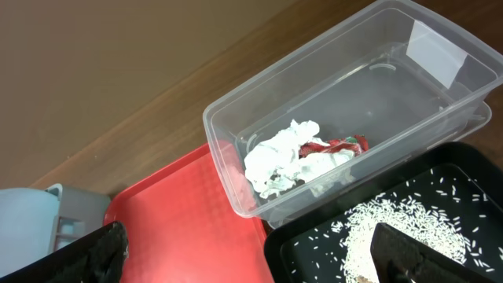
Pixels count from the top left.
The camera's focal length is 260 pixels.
### Straight-line distance, gripper fingertips to the red wrapper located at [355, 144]? A rough figure will do. Use a full sentence.
The red wrapper sits 29 cm from the gripper's fingertips.

### From the wrist camera view, is the black tray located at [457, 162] on the gripper's left side? True or false?
false

### how far is the black tray in front of gripper along the direction its pointing
A rough figure will do. Use a full sentence.
Counting only the direction the gripper points, the black tray is ahead of the jaw tips by 20 cm.

